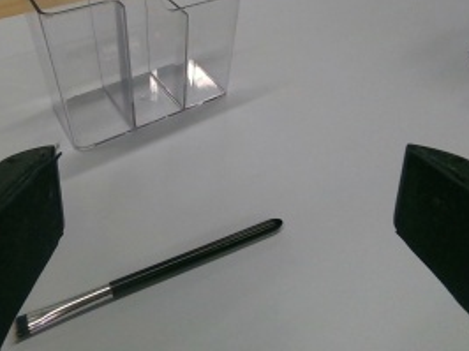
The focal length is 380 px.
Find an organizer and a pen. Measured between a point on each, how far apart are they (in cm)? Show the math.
Organizer: pixel (133, 14), depth ~ 21.2 cm
Pen: pixel (34, 321), depth ~ 18.0 cm
Gap across the image ~ 16.2 cm
Depth gap = 21.2 - 18.0 = 3.2 cm
Distance = sqrt(gap across the image**2 + depth gap**2) = sqrt(16.2**2 + 3.2**2) = 16.5 cm
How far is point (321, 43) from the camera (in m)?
0.37
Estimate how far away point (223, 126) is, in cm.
28.2
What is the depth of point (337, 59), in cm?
34.9
